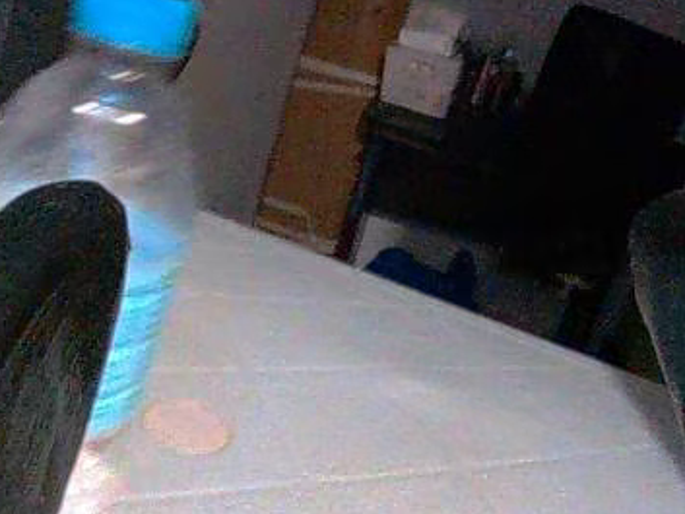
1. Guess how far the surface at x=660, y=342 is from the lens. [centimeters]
Close to 9.8 centimeters.
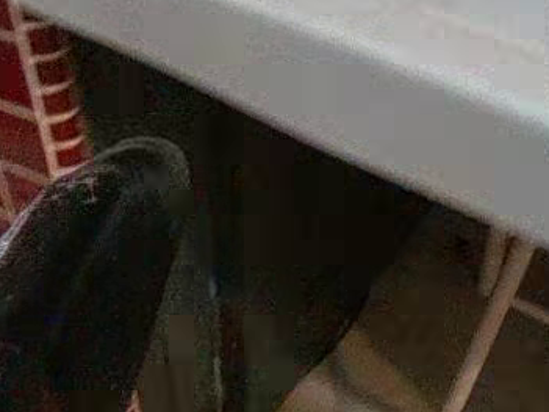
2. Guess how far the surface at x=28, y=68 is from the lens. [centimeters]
Close to 31.2 centimeters.
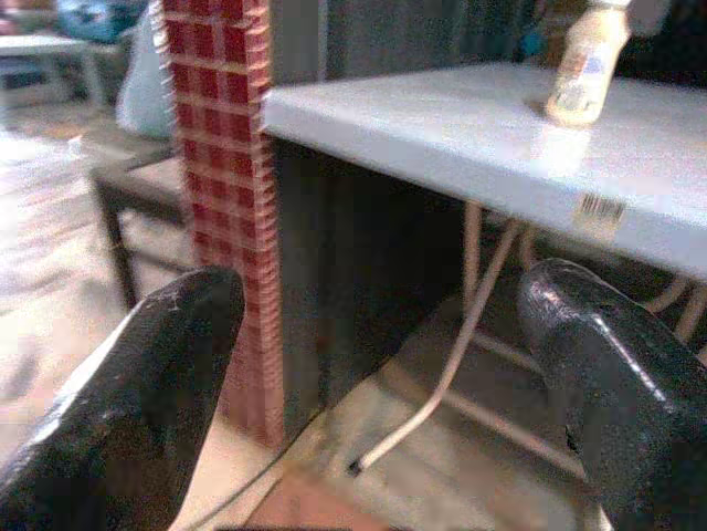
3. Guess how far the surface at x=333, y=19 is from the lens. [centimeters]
Close to 56.7 centimeters.
